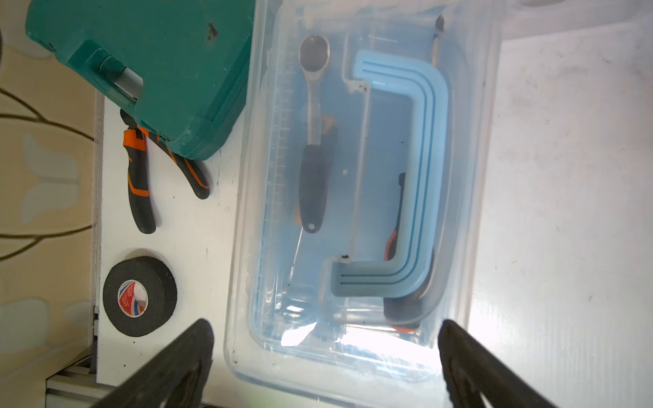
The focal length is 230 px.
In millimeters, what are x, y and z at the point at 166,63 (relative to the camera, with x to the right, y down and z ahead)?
(-160, -131, 229)

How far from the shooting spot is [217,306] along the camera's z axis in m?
0.28

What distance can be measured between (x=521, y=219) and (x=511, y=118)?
0.316 ft

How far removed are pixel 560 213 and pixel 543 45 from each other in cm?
15.8

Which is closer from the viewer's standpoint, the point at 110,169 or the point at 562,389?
the point at 562,389

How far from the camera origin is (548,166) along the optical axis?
22.7cm

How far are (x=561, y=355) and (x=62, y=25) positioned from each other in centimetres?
60.8

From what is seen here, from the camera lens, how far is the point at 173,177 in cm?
28.9

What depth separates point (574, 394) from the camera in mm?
221

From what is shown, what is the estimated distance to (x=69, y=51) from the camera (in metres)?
0.24

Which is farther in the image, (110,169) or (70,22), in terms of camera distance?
(110,169)

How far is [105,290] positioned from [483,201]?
1.484 feet

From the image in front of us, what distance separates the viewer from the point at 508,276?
0.23 metres

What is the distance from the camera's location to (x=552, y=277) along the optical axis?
0.23 metres

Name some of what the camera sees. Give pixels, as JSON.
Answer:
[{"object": "shut blue box", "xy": [356, 198]}]

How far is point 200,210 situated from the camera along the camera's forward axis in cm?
28.3

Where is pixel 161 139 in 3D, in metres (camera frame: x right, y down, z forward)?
(-0.181, -0.065, 0.250)

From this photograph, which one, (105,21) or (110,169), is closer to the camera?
(105,21)
